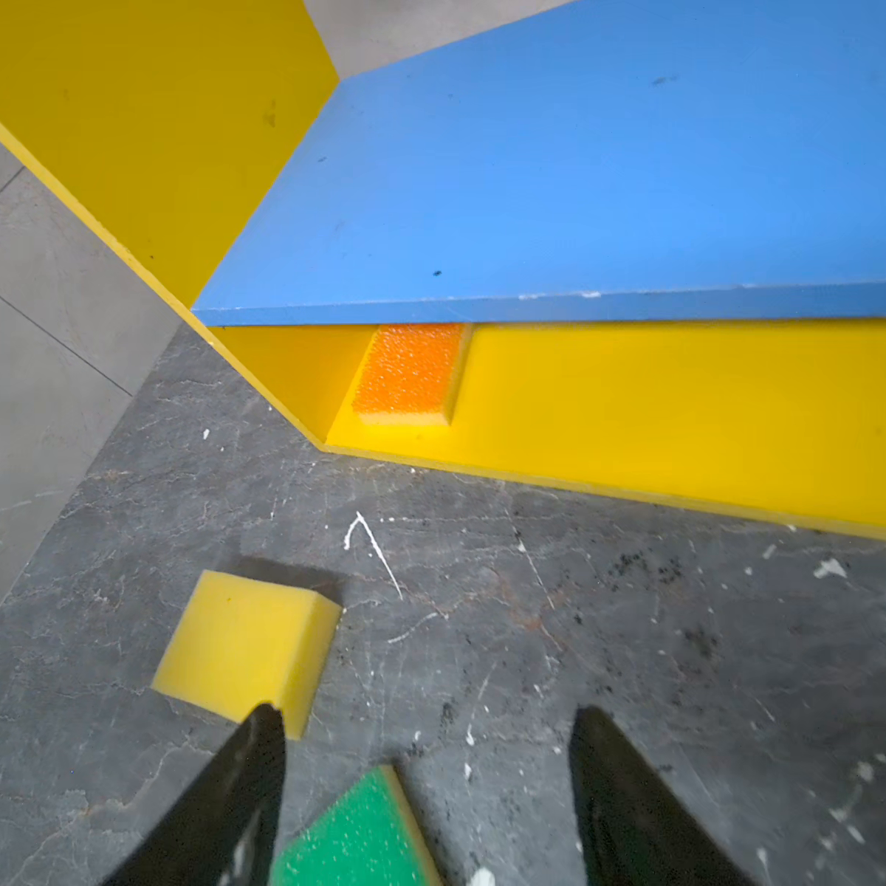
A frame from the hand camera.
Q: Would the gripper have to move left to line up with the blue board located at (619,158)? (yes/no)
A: no
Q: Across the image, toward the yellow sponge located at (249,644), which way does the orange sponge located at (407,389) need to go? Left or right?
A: left
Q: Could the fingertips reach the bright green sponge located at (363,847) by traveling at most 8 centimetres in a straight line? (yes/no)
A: no
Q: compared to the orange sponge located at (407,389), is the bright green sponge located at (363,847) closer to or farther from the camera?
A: closer
